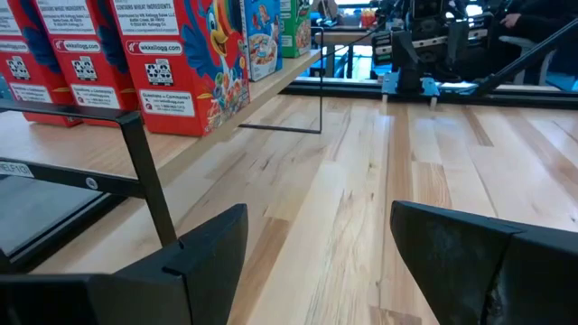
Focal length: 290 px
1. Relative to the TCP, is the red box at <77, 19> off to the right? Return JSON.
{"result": false}
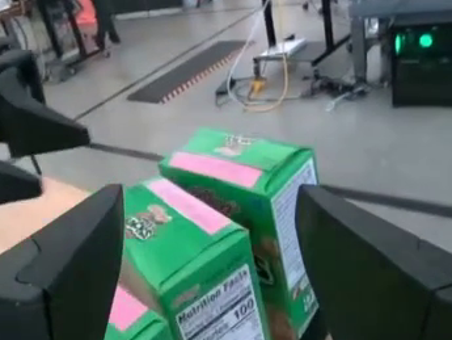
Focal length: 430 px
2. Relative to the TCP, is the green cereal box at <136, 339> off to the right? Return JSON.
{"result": false}
